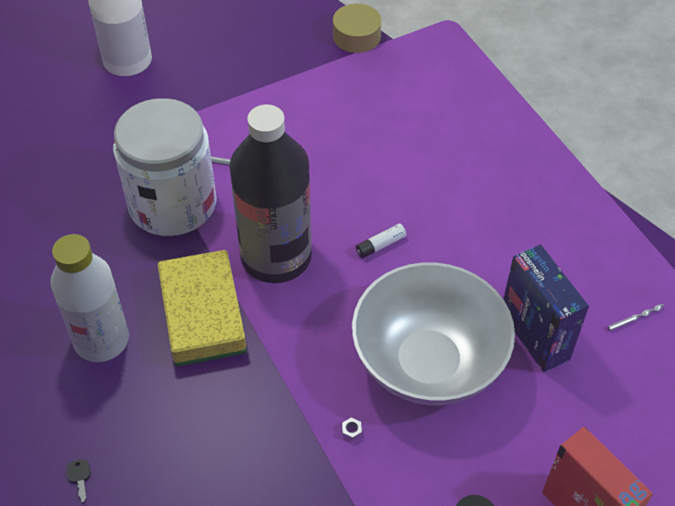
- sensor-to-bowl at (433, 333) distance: 96.9 centimetres
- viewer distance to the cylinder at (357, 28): 117.9 centimetres
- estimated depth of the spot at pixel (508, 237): 103.9 centimetres
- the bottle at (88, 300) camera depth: 87.9 centimetres
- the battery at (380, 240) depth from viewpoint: 102.0 centimetres
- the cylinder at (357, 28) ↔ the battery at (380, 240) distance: 28.7 centimetres
